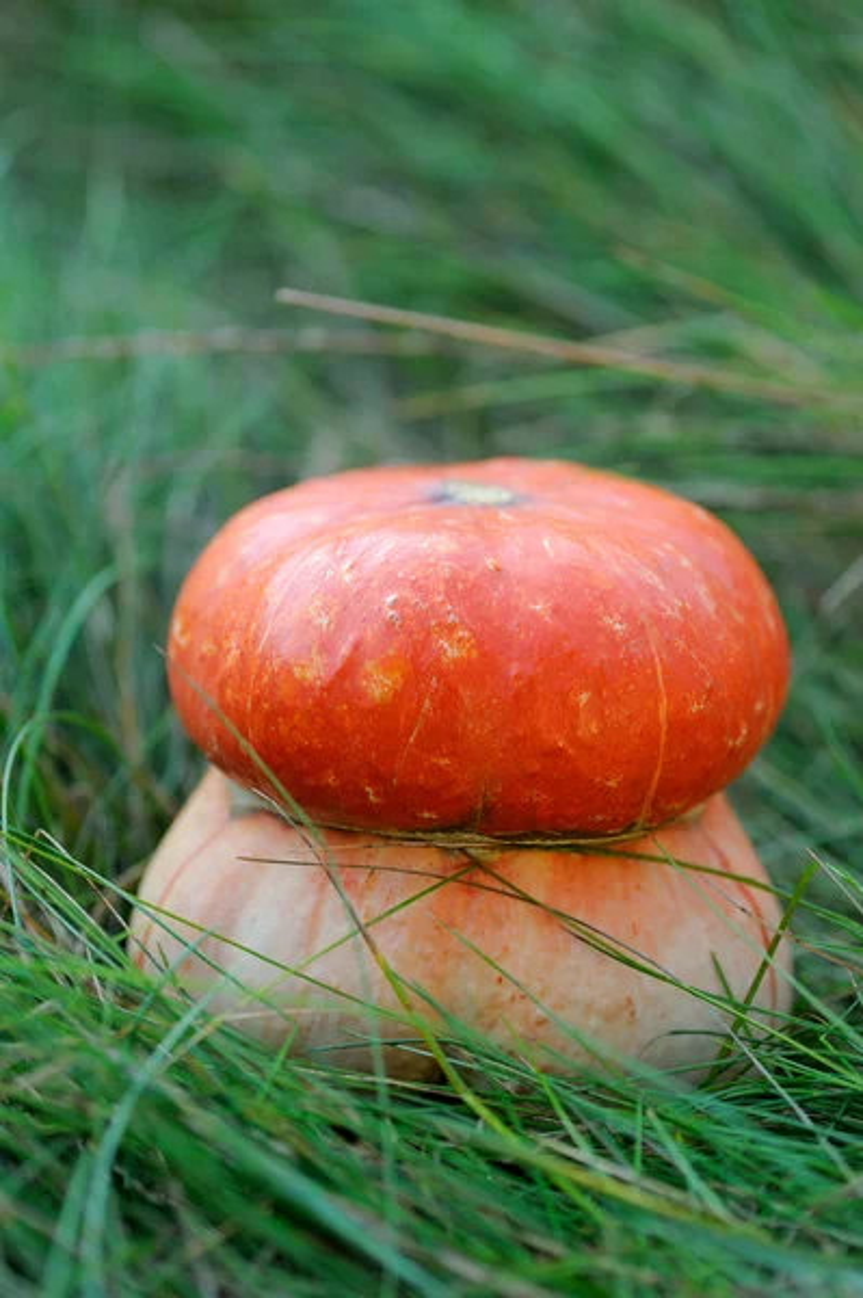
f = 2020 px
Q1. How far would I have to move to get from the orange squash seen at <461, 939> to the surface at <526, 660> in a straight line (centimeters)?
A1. Around 7.6 centimeters.

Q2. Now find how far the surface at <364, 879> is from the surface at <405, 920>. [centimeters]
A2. Around 1.7 centimeters.

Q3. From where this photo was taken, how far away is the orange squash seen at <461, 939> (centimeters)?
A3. Around 53.8 centimeters.

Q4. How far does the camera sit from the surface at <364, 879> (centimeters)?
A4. Around 56.0 centimeters.

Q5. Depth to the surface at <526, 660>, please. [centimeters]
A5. Around 53.3 centimeters.

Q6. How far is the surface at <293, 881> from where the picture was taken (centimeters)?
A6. Around 56.8 centimeters.

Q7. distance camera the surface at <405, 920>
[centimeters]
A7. Around 55.5 centimeters.

